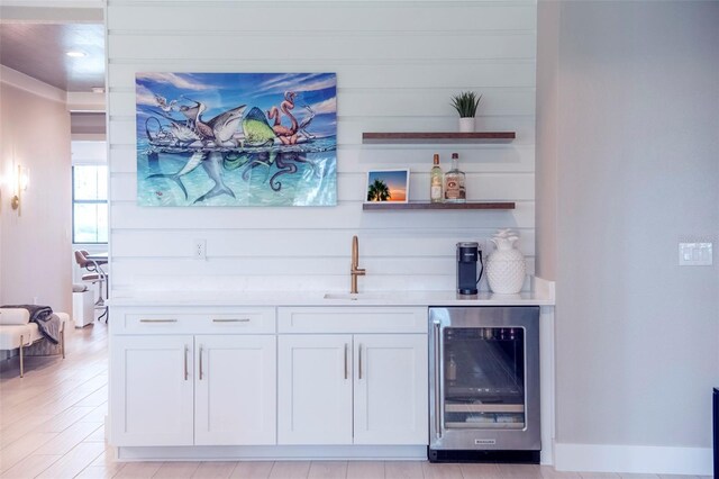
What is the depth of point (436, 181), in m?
3.53
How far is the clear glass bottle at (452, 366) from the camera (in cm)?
325.0
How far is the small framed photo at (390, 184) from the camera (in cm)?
357.2
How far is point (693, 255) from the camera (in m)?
3.12
